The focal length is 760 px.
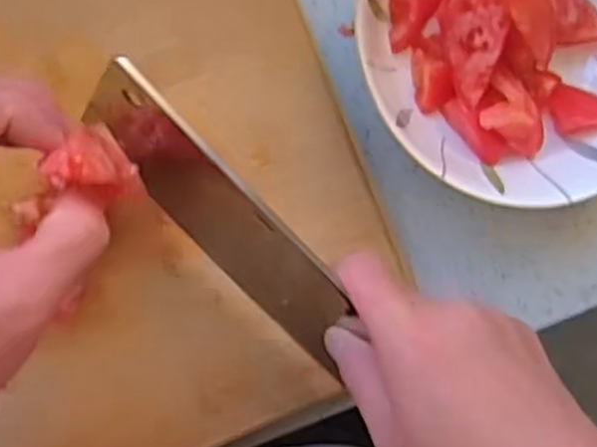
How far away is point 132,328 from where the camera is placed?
1.300ft

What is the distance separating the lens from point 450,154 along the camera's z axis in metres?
0.407

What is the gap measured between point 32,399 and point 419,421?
8.39 inches

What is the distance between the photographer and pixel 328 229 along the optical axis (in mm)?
397

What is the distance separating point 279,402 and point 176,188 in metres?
0.126

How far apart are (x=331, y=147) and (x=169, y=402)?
6.21 inches

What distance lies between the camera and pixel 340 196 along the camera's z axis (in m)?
0.400

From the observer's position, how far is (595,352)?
1446mm

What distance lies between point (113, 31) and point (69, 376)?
178 mm

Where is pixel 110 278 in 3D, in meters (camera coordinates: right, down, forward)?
(-0.097, 0.028, 0.393)

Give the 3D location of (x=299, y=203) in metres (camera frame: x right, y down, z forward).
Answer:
(0.001, -0.011, 0.396)

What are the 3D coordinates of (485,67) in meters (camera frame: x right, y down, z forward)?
(0.096, -0.080, 0.385)

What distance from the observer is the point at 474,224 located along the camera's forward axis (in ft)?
1.440

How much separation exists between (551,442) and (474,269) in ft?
0.566

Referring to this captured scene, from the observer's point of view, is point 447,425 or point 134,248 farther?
point 134,248

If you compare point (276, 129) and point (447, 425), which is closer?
point (447, 425)

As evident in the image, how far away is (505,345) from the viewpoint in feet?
0.957

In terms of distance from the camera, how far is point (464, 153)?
0.410 metres

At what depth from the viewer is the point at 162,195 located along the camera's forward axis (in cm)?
38.7

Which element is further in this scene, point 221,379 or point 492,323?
point 221,379

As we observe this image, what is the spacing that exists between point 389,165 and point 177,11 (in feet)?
0.468
